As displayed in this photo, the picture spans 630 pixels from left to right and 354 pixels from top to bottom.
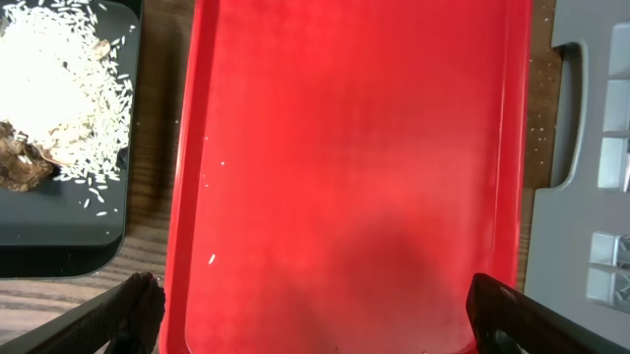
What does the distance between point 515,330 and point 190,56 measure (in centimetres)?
22.8

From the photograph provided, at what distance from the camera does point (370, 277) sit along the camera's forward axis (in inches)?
10.57

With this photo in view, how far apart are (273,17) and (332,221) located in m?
0.168

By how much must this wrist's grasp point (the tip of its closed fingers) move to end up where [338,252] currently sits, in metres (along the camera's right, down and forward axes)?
(0.019, 0.027, 0.165)

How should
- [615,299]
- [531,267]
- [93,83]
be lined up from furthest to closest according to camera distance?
1. [531,267]
2. [615,299]
3. [93,83]

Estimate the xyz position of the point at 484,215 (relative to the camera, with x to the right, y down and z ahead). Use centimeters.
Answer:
(16.1, 3.6, 30.4)

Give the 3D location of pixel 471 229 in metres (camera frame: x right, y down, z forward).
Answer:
(0.145, 0.049, 0.299)

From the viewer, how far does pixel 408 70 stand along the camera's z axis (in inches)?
11.11

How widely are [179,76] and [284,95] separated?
0.077 metres

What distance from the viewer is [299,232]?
0.826 ft

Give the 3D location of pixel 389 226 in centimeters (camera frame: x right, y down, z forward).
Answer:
(6.2, 4.2, 27.4)

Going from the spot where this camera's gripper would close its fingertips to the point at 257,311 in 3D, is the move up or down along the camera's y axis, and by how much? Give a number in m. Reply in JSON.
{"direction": "down", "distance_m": 0.067}

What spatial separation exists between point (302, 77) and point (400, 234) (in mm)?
156

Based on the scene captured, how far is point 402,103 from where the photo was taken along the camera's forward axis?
0.919 feet

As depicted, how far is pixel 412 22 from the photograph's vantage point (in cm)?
28.4

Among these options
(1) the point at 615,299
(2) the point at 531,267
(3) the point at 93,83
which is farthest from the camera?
(2) the point at 531,267

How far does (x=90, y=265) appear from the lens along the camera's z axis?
18.3 centimetres

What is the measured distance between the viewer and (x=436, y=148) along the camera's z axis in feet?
0.950

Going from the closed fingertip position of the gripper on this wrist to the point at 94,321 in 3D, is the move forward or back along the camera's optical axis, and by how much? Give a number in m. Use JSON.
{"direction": "back", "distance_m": 0.027}

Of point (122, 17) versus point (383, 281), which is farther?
point (383, 281)

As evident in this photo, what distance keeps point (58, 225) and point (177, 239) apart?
7.5cm

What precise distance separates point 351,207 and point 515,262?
6.61 inches

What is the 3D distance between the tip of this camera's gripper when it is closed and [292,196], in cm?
15.8

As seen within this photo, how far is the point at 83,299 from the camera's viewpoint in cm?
21.0

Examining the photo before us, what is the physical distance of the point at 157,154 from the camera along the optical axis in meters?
0.223

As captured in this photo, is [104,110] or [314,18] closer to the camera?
[104,110]

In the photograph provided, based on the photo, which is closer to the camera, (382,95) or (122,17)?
(122,17)
